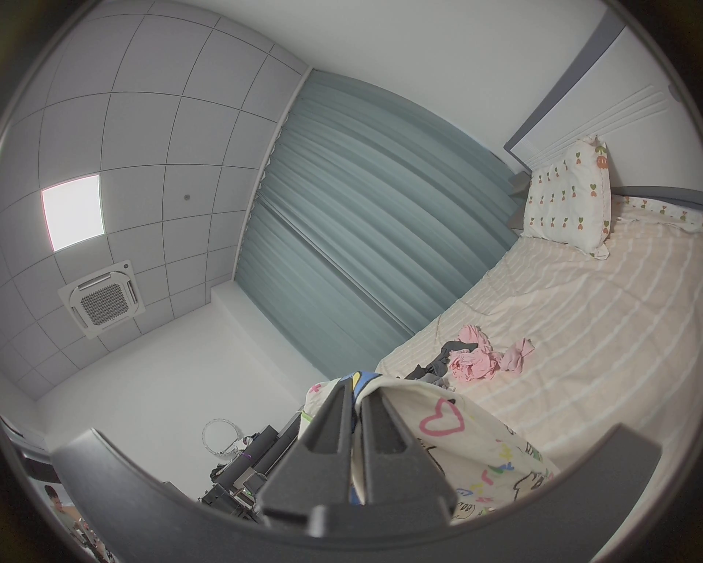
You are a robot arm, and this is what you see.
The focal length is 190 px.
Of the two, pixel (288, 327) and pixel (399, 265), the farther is pixel (288, 327).
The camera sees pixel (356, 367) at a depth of 2.4 m.
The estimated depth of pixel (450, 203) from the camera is 1.4 m.
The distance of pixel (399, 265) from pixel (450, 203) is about 0.7 m.
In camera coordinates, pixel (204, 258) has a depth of 2.2 m.
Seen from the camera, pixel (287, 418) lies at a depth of 2.3 m.
